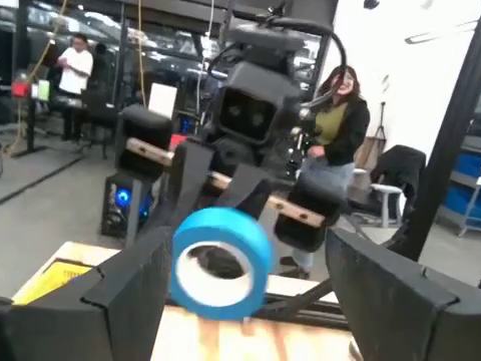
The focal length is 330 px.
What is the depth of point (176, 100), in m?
2.18
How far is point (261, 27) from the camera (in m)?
0.28
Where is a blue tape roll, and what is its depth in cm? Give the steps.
Pixel: (220, 299)
Opposite edges: (219, 319), (225, 208)
Size in the image = √((225 - 219)² + (319 - 208)²) = 111 px
Physical size ≈ 6.4 cm
Depth = focal length × physical size / size in the image = 330 × 6.4 / 111 = 19.0 cm
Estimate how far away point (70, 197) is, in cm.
326.1
